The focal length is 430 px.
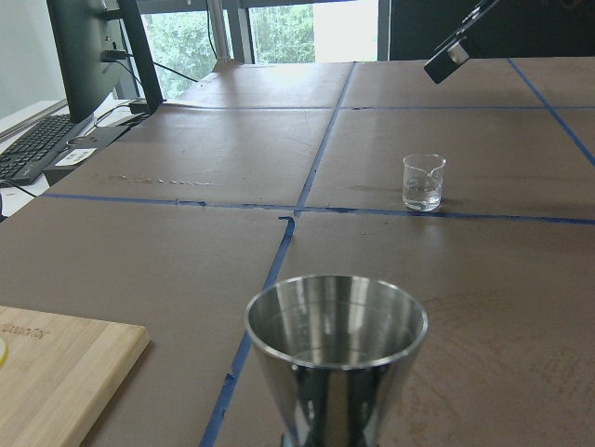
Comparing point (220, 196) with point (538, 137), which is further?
point (538, 137)

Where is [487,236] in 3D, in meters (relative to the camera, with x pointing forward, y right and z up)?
(0.485, 0.212, -0.011)

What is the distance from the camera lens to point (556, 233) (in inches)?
18.89

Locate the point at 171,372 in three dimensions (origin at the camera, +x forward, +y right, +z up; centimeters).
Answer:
(35.7, -10.4, -12.1)

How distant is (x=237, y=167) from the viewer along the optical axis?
2.251 feet

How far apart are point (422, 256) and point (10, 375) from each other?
0.391m

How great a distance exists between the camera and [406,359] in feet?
0.581

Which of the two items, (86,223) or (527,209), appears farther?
(86,223)

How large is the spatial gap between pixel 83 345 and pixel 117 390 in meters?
0.052

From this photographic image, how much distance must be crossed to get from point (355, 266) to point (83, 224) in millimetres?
364

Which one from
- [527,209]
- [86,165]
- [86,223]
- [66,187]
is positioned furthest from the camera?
[86,165]

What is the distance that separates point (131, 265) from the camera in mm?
485

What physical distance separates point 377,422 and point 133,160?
0.662 m

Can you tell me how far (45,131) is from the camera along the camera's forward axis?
114.3 centimetres

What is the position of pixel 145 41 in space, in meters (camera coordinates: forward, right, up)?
(0.992, -0.350, 0.423)

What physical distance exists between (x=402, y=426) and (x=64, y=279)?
0.377 m

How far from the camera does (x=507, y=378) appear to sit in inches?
12.98

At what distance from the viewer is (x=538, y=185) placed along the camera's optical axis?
22.38 inches

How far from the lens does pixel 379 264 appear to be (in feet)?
1.495

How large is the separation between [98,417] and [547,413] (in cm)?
32.8

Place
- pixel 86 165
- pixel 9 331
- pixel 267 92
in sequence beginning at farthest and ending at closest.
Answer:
pixel 267 92
pixel 86 165
pixel 9 331

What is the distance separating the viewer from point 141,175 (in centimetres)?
68.4

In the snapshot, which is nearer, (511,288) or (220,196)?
(511,288)
